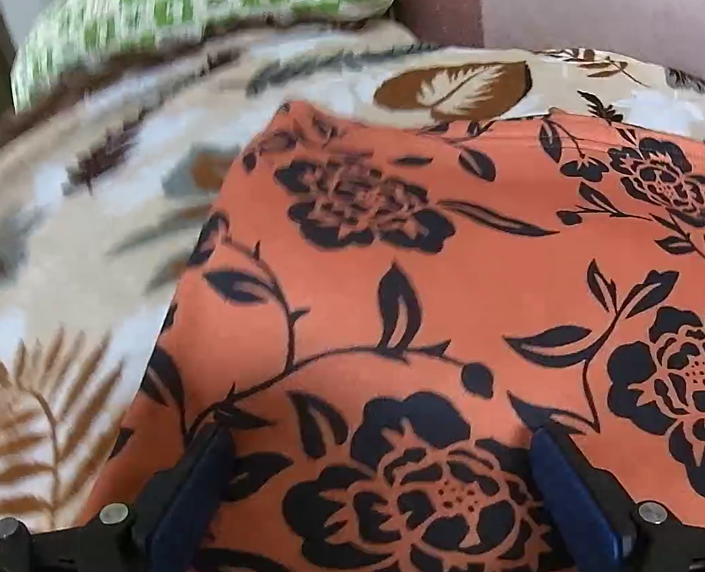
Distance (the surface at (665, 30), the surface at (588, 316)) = 505 millimeters
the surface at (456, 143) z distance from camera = 221 millimeters
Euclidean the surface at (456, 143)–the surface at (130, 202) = 210 millimeters
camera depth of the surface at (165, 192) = 244 millimeters
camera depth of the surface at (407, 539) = 88 millimeters
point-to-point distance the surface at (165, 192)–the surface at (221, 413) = 180 millimeters
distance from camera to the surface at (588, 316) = 129 millimeters
